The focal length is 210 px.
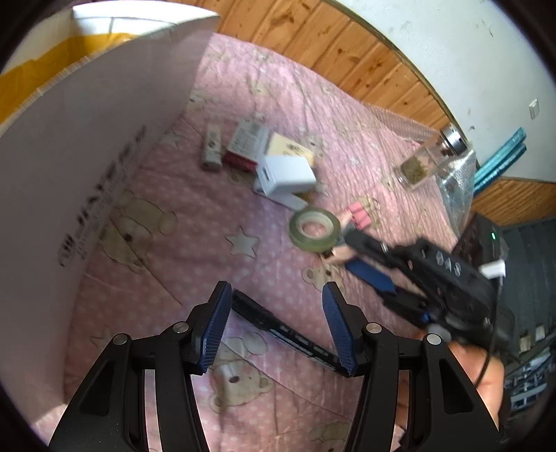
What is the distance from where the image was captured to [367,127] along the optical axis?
0.45 meters

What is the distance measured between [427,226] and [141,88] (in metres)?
0.53

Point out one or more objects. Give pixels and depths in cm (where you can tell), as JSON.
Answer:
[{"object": "greenish tape roll", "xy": [315, 228], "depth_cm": 20.6}, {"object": "pink bear-print quilt", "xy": [195, 216], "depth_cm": 16.3}, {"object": "white cardboard box", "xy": [87, 146]}, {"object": "long black ridged strip", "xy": [285, 334], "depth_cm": 14.7}]

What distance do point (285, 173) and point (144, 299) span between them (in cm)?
14.3

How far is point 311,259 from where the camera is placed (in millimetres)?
200

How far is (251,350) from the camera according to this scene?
0.455 feet

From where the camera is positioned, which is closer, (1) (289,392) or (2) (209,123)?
(1) (289,392)

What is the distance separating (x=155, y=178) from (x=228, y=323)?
13.0 centimetres

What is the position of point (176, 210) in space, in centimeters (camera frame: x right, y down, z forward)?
(-7.8, -1.6, 15.7)

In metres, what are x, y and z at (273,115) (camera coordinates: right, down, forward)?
(-0.002, -0.163, 0.275)

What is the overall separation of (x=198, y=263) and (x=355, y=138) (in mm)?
378

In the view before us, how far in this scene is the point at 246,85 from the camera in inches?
11.21

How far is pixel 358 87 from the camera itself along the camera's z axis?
1.622ft

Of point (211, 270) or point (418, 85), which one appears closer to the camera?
point (211, 270)

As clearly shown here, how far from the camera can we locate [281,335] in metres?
0.15

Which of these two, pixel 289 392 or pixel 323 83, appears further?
pixel 323 83

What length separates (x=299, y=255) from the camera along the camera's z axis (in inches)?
7.69

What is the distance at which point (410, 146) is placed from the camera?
1.998 ft
